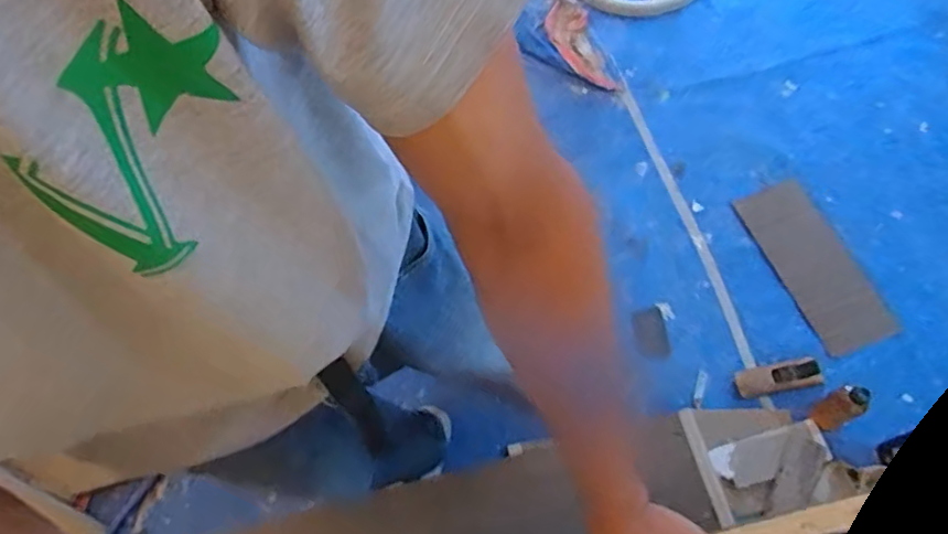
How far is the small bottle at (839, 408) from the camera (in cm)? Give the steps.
Edge pixels: (813, 422), (869, 391)
Real size parallel to the image plane ≈ 12.1 cm
Size in the image = √((869 − 813)² + (422 − 391)²) = 64 px
Focal length ≈ 630 px
Depth = focal length × real size ÷ size in the image = 630 × 12.1 ÷ 64 = 119.1 cm
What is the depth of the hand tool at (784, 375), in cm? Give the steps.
Edge pixels: (735, 386), (820, 368)
Real size parallel to the image plane ≈ 17.6 cm
Size in the image = √((820 − 735)² + (386 − 368)²) = 87 px
Depth = focal length × real size ÷ size in the image = 630 × 17.6 ÷ 87 = 127.4 cm
